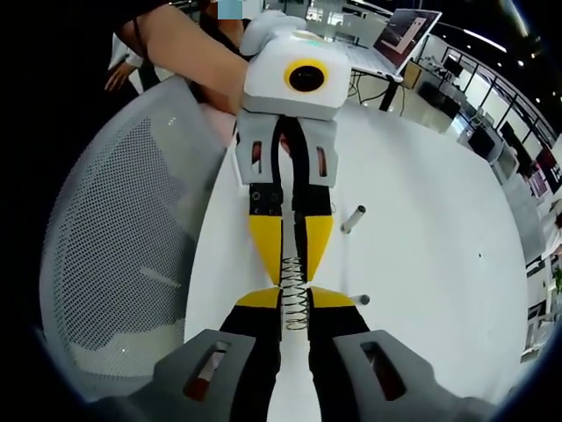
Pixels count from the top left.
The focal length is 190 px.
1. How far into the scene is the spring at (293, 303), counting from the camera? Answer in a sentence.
The z-distance from the camera to the spring at (293, 303) is 11.2 centimeters.
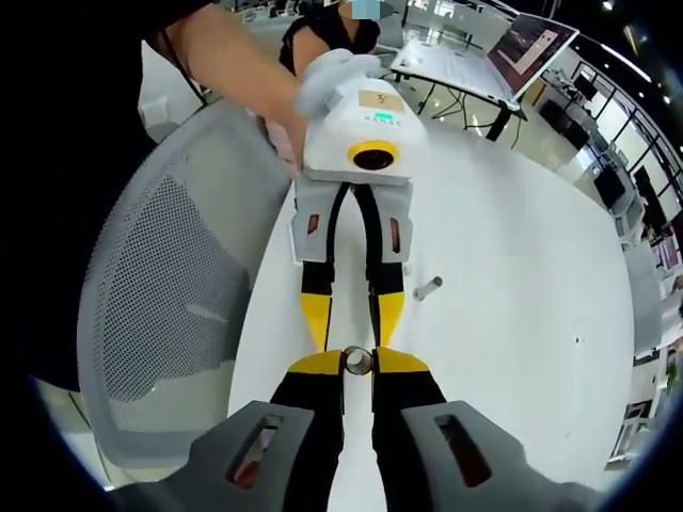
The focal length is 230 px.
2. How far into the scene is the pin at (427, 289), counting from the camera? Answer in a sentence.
The z-distance from the camera to the pin at (427, 289) is 23.7 centimeters.
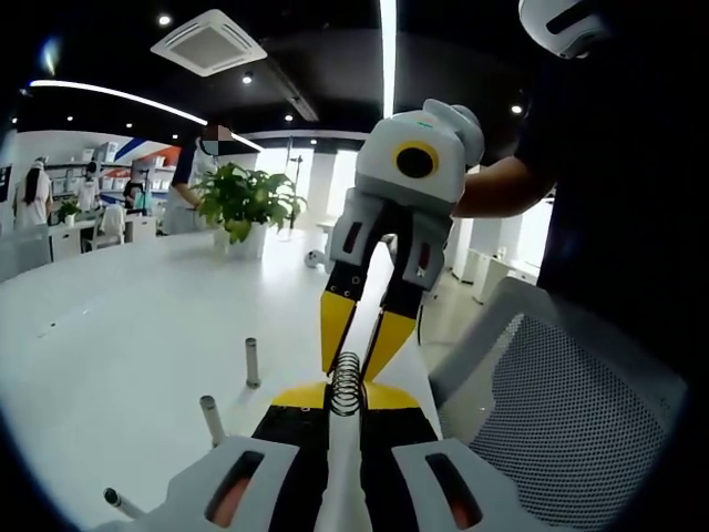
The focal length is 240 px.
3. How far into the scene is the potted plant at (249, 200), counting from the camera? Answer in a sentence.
The z-distance from the camera to the potted plant at (249, 200) is 66.1 centimeters.
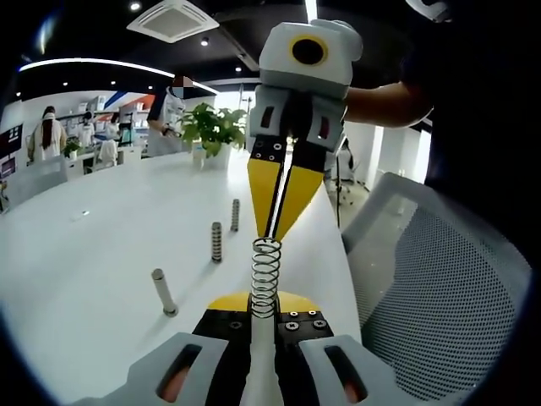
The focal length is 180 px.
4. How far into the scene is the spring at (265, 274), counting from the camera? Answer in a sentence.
The z-distance from the camera to the spring at (265, 274) is 9.8 centimeters.
